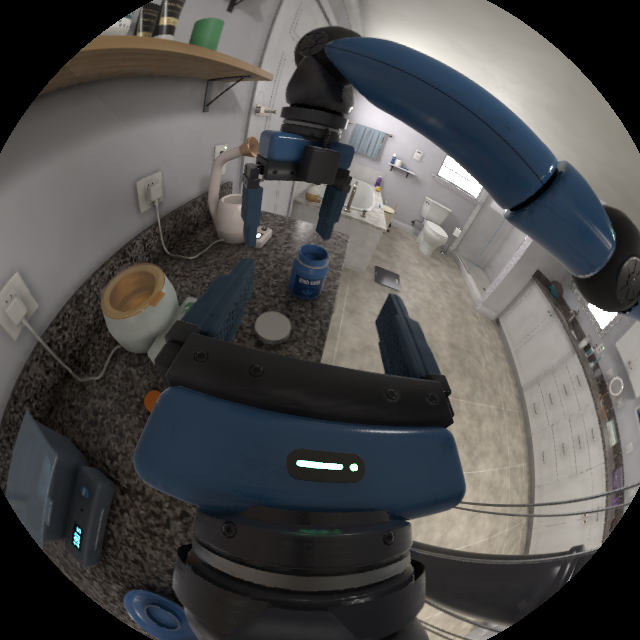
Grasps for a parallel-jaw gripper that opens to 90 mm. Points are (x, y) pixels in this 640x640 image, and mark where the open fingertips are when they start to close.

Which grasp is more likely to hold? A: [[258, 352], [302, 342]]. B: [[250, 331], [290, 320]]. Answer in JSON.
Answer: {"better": "B", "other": "slips"}

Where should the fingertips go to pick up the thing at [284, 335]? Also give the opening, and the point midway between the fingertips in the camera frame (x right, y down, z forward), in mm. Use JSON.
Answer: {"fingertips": [[250, 326], [295, 332]], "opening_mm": 90, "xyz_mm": [-92, 19, 423]}

